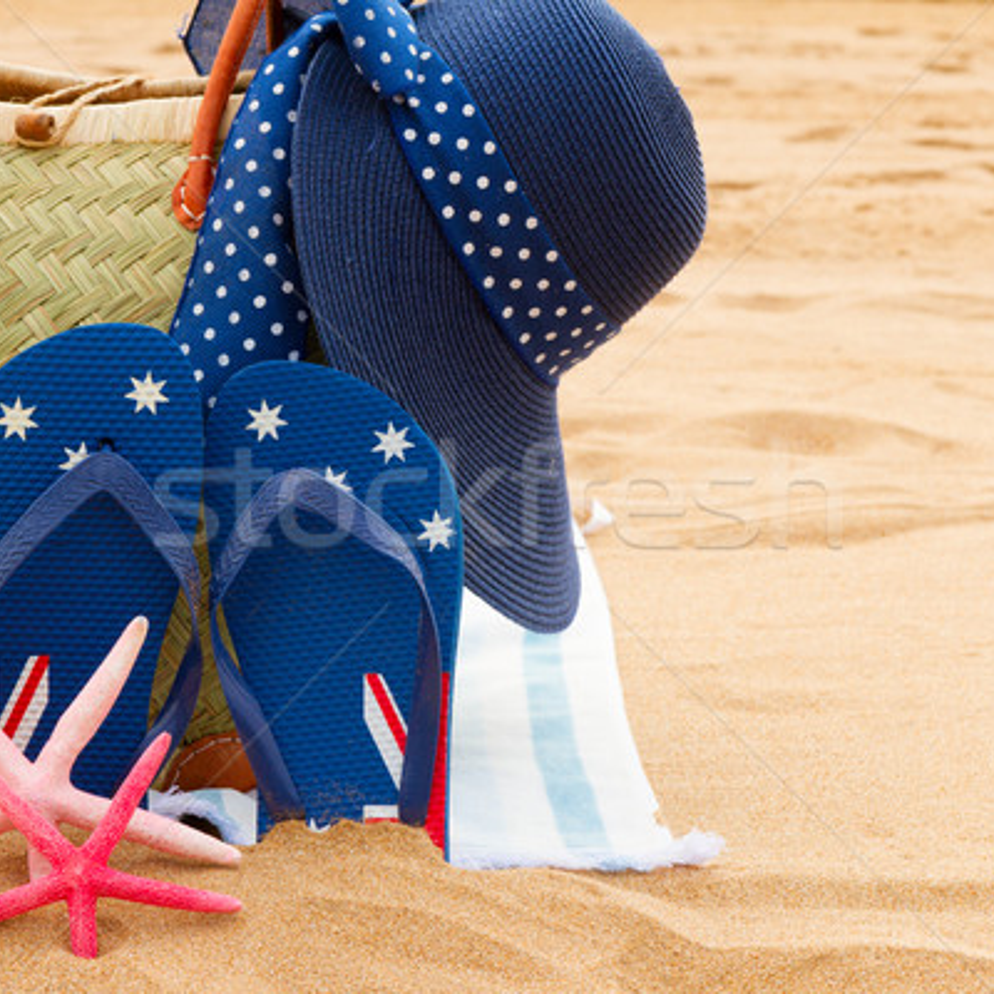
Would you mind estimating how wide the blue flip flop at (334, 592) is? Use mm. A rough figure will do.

104

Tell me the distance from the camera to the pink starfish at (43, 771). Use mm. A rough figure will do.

861

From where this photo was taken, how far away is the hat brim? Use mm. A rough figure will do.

960

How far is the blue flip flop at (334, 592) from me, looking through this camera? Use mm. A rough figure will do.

926

